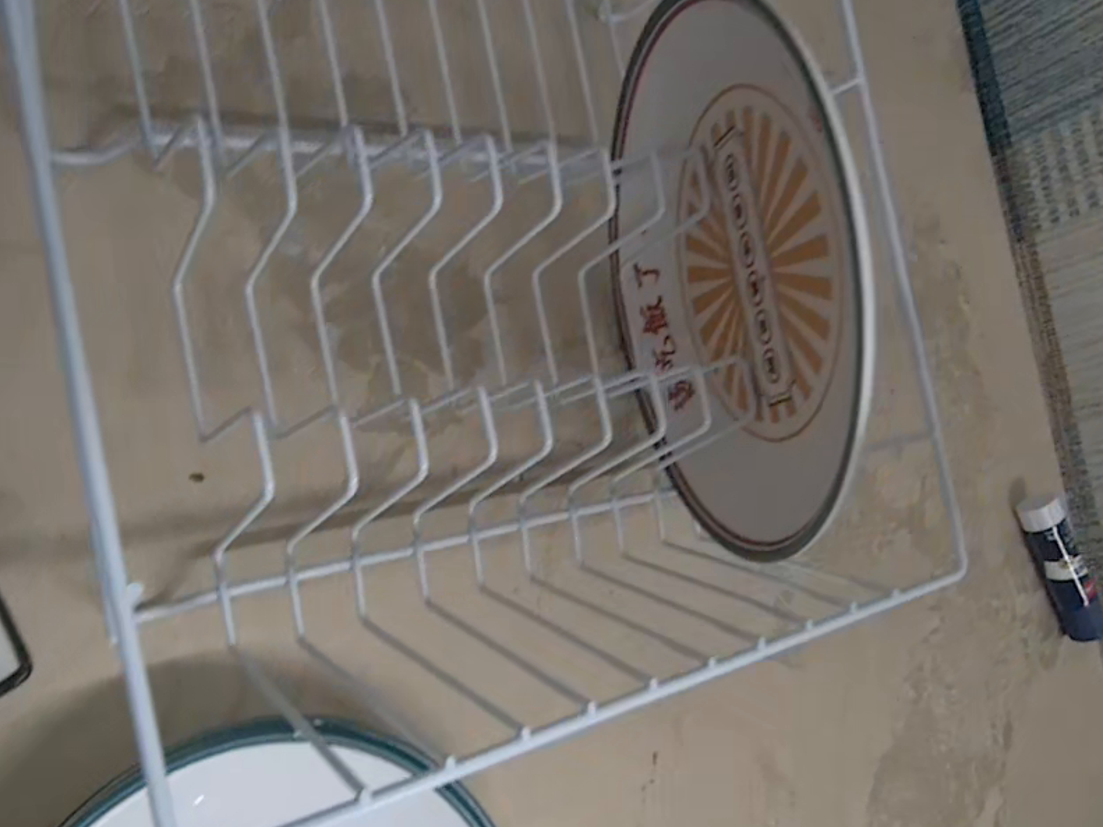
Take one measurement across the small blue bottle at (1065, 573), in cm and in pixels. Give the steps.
True size ≈ 10.0 cm
Edges: (1036, 499), (1091, 640)
Apparent size = √((1091 - 1036)² + (640 - 499)²) = 151 px
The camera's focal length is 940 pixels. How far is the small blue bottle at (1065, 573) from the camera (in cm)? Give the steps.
Depth = focal length × true size / apparent size = 940 × 10.0 / 151 = 62.3 cm
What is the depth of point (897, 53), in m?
0.618
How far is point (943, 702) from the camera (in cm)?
55.8
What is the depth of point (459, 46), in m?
0.422
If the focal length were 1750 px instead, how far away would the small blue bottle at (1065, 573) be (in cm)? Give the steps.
Depth = focal length × true size / apparent size = 1750 × 10.0 / 151 = 115.9 cm
